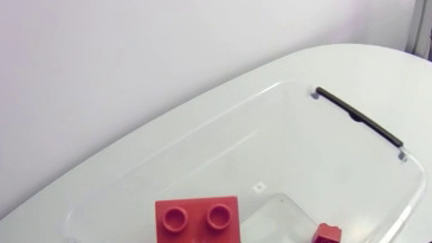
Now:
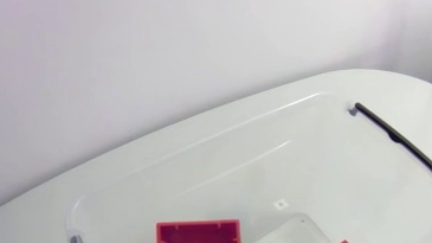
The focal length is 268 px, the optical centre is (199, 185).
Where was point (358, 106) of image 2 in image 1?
[318, 90]
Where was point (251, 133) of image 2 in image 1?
[219, 128]
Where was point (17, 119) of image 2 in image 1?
[0, 137]
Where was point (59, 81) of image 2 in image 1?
[36, 95]
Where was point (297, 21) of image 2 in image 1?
[261, 7]
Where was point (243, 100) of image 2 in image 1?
[214, 89]
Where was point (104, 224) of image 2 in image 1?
[96, 228]
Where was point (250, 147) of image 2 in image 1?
[220, 141]
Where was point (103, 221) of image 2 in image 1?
[95, 225]
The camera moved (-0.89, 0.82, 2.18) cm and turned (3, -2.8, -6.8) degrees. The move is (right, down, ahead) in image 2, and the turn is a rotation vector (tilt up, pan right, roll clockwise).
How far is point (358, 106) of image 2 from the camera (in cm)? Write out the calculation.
Match in image 1: (318, 90)
Lens distortion: too large to triangulate
Depth ≈ 21.7 cm
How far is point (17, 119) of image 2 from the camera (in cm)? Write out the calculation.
Match in image 1: (0, 137)
Lens distortion: too large to triangulate
Depth ≈ 37.7 cm
